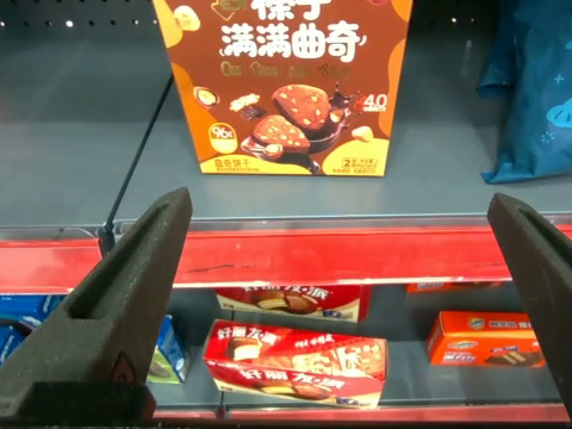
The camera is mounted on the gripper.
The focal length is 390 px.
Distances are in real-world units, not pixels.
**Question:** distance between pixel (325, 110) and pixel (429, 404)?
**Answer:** 0.482 m

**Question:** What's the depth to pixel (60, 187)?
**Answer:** 0.304 m

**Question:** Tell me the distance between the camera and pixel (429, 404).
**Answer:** 0.536 m

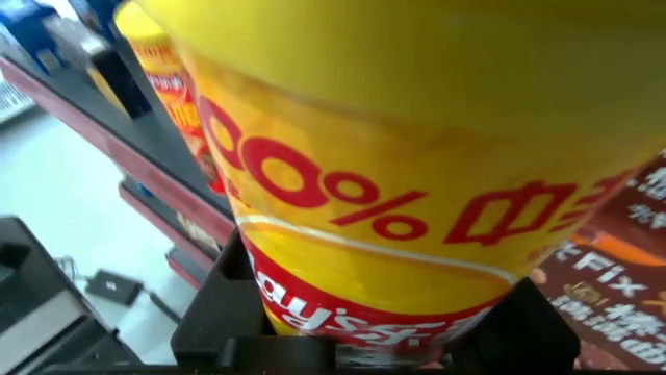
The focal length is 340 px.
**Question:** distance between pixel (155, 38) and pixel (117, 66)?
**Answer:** 0.280 m

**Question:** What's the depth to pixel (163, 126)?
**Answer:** 0.520 m

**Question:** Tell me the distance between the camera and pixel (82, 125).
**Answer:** 0.572 m

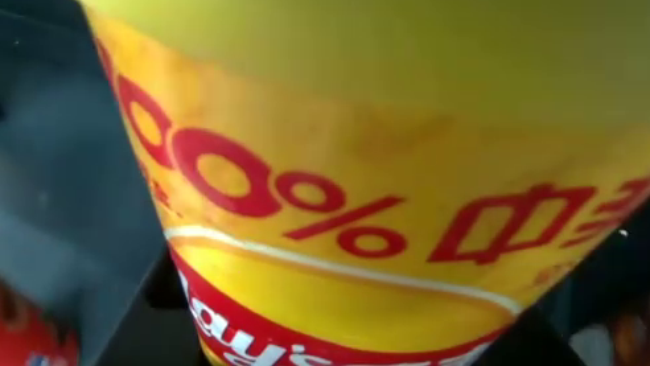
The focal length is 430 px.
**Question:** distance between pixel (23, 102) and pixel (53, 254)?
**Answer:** 0.214 m

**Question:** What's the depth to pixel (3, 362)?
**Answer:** 0.202 m

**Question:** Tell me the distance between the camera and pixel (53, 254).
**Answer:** 0.335 m

